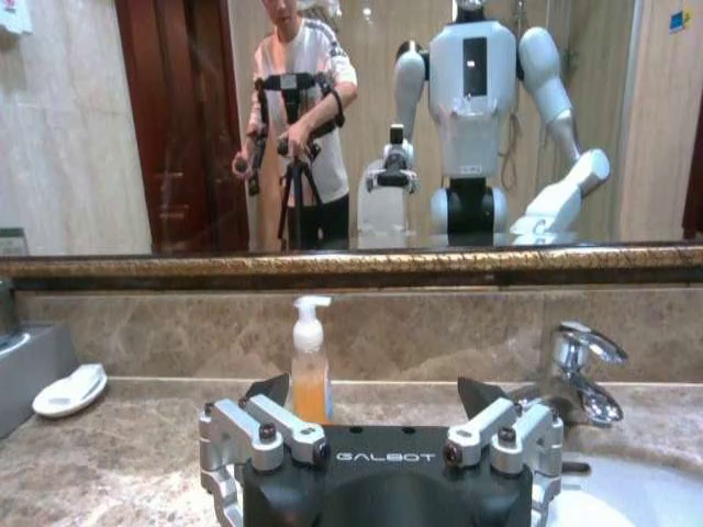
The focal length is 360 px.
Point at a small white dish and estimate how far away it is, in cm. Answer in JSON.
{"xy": [68, 391], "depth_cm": 58.5}
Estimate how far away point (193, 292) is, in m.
0.594
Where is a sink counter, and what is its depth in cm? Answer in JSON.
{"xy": [111, 450], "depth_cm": 51.0}
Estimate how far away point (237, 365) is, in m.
0.628
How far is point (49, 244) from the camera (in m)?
0.937
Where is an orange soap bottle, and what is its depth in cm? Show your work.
Location: (310, 368)
Edge pixels: (292, 359), (326, 358)
Size in the image = sqrt((326 - 292)^2 + (359 - 358)^2) = 34 px
Physical size ≈ 4.8 cm
Distance = focal length * physical size / size in the image = 360 * 4.8 / 34 = 50.8 cm
